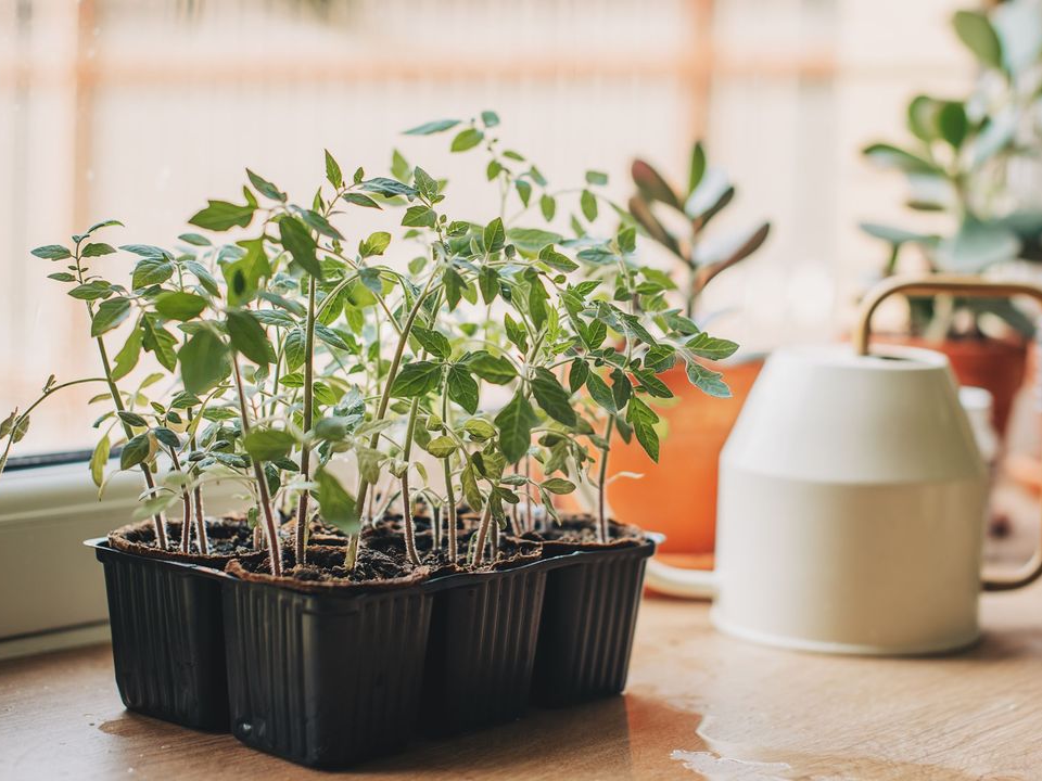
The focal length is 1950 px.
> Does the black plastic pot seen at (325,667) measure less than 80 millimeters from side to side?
Yes.
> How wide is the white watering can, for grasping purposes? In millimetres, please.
About 117 millimeters.
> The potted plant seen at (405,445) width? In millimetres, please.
About 208 millimeters.
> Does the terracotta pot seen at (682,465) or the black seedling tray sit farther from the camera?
The terracotta pot.
